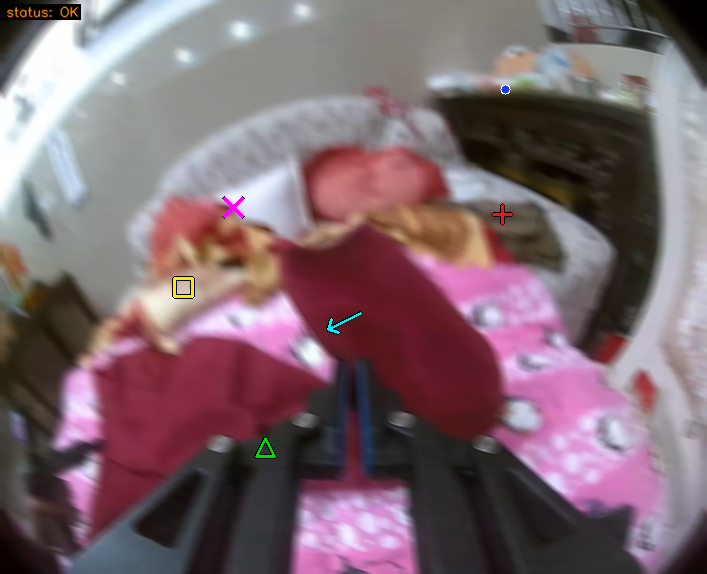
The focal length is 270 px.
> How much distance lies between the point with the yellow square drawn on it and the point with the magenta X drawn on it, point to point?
41.5 cm
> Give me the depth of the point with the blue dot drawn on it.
56.9 cm
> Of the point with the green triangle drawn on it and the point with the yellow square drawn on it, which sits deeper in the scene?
the point with the yellow square drawn on it
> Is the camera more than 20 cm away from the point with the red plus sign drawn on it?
yes
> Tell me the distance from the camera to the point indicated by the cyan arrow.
13.2 cm
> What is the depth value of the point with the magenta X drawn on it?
71.2 cm
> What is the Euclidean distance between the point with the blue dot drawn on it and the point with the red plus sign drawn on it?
53.0 cm
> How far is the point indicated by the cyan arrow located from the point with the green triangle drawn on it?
7.3 cm
